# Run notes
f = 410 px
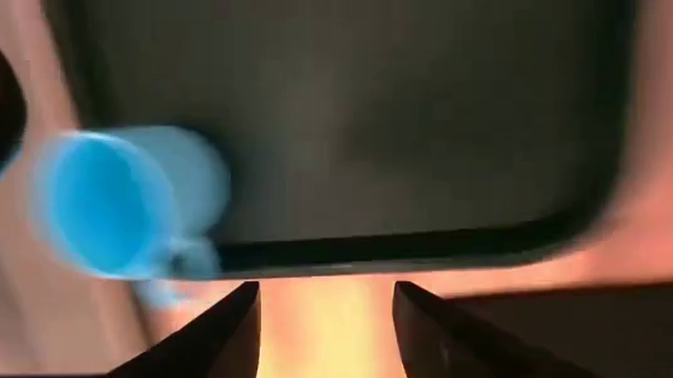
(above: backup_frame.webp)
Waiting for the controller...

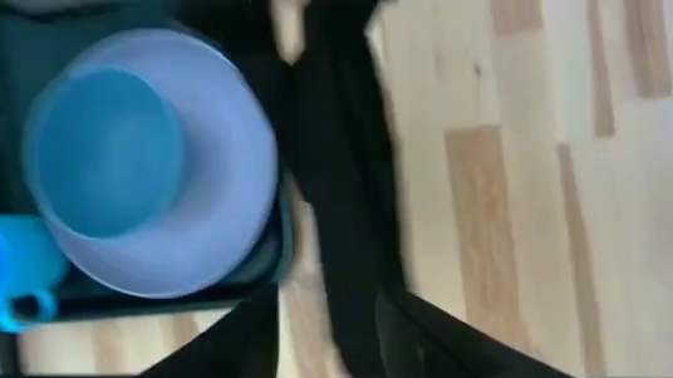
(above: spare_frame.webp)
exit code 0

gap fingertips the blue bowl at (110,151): 0.36 m
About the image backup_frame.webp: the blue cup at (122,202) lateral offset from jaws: 0.13 m left
